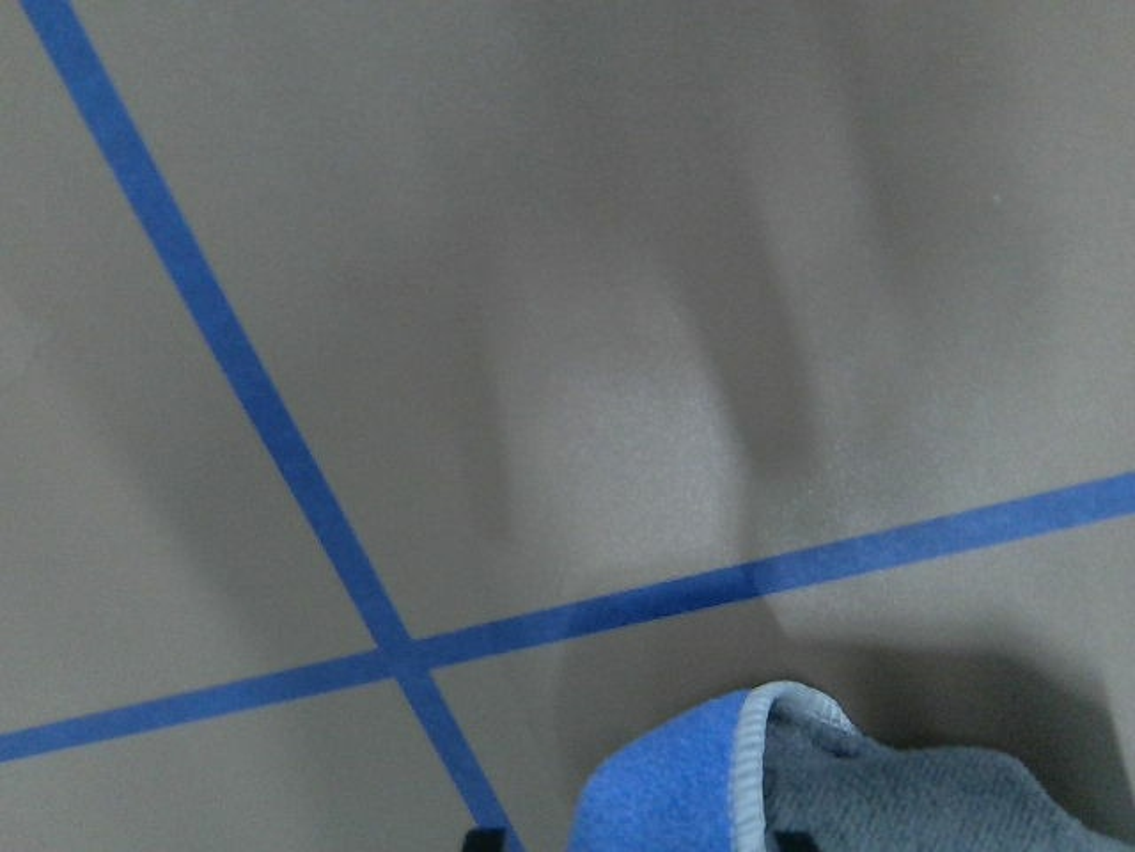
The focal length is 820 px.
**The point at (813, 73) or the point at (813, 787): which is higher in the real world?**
point at (813, 787)

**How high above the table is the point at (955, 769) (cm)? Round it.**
3

